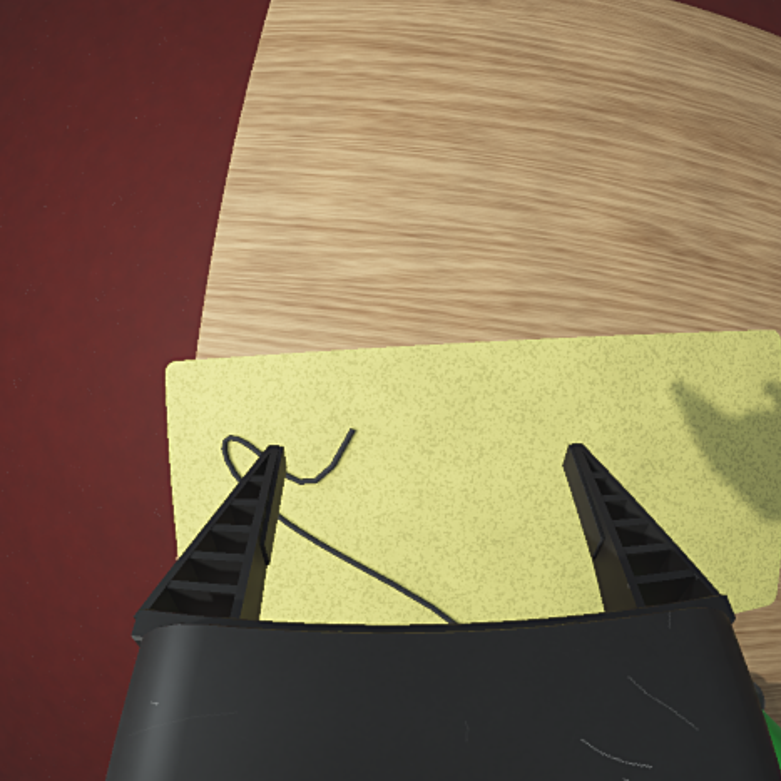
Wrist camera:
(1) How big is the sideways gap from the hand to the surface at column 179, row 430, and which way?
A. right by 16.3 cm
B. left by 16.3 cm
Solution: B. left by 16.3 cm
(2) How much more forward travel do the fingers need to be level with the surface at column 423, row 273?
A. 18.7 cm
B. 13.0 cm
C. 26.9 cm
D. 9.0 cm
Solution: C. 26.9 cm
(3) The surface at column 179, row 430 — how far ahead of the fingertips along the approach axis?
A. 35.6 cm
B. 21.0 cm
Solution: B. 21.0 cm
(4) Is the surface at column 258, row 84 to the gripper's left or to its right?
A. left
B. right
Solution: A. left
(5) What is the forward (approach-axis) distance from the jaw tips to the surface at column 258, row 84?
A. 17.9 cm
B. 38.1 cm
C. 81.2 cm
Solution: B. 38.1 cm
